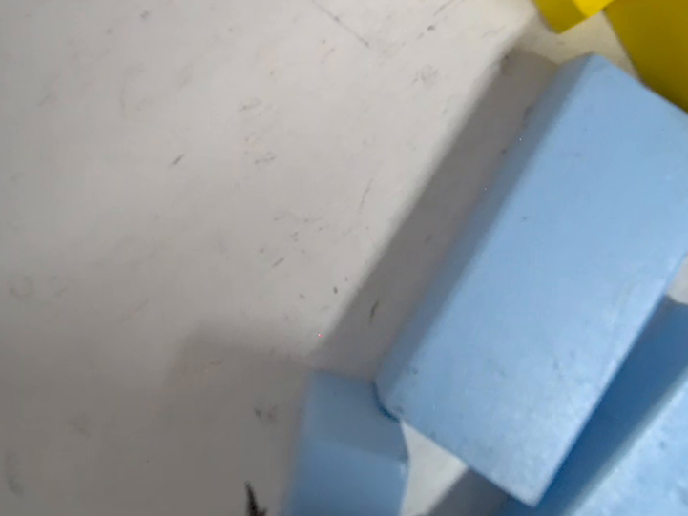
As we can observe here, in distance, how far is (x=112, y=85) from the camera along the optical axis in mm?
108

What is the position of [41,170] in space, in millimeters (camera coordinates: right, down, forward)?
(-53, -15, 109)

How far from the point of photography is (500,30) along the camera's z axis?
0.108m

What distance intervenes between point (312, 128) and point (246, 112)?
0.012 meters

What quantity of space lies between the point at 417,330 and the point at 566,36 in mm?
54

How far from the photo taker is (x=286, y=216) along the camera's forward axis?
0.366ft

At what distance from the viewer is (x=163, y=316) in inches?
4.47

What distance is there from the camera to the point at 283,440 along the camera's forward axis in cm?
11.7

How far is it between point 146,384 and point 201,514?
2.4 cm

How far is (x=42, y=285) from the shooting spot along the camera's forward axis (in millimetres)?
112

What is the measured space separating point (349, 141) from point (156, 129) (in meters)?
0.034

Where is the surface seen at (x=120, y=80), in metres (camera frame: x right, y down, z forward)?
(-0.039, -0.029, 0.108)

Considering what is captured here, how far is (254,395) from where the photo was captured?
116 mm

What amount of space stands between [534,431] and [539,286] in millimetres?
21

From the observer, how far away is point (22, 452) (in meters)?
0.116

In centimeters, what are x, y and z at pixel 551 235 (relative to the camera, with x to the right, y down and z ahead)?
(3.1, -0.4, 9.8)

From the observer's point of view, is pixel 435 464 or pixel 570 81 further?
pixel 435 464

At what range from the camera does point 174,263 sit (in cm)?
11.2

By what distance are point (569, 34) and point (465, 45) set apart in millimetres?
18
